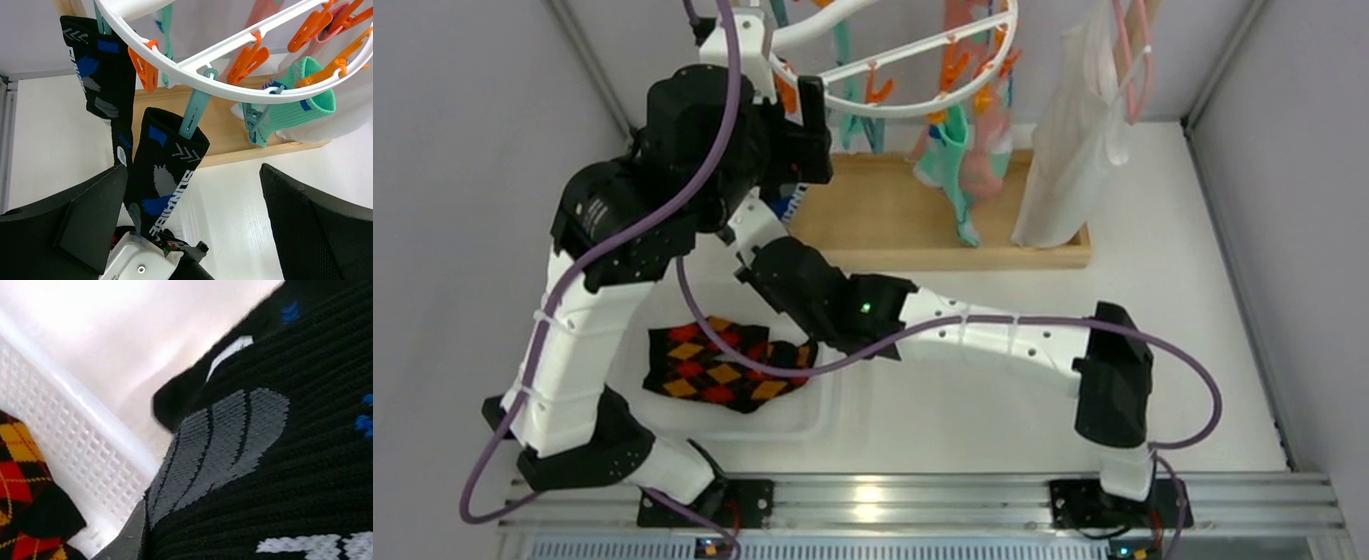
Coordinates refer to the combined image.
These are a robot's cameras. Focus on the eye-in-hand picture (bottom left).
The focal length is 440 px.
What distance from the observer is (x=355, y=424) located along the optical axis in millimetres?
81

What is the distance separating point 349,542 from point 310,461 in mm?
17

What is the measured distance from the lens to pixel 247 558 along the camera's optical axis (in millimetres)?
79

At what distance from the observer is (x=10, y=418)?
14.38 inches

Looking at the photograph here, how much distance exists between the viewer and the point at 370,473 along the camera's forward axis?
74mm

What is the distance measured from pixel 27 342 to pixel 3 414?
8.8 cm

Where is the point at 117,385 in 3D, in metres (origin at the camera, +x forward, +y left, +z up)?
(0.426, 0.068, 0.034)

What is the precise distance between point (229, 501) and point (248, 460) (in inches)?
0.46

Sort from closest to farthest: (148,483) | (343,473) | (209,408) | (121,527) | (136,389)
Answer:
(343,473)
(209,408)
(148,483)
(121,527)
(136,389)

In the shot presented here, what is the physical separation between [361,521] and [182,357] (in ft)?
1.288

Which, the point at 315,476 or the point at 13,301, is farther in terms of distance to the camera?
the point at 13,301

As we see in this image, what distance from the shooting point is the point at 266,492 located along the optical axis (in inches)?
3.33

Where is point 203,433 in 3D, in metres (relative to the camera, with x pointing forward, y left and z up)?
(0.124, -0.005, -0.004)

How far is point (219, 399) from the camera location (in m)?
0.124

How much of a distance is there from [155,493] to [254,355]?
48 millimetres

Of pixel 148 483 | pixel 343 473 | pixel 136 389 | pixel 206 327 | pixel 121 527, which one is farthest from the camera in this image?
pixel 206 327

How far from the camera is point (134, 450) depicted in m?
0.293

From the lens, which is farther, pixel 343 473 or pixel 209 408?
pixel 209 408

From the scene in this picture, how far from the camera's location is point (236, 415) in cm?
11.6

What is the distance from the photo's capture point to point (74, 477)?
36.1cm

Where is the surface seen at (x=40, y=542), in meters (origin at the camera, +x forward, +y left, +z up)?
(0.335, 0.116, -0.097)

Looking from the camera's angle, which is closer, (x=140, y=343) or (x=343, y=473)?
(x=343, y=473)

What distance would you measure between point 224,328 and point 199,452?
37.7 cm
